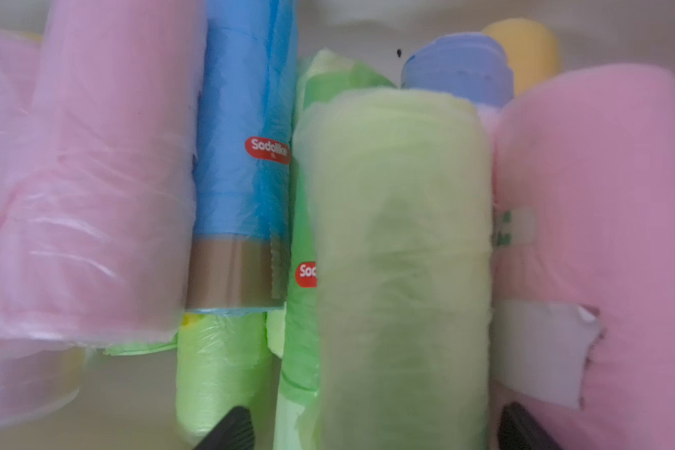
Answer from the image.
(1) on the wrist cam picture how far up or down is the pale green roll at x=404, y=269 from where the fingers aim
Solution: Up: 4.4 cm
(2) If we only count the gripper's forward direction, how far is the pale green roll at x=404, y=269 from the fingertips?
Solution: Around 0.6 cm
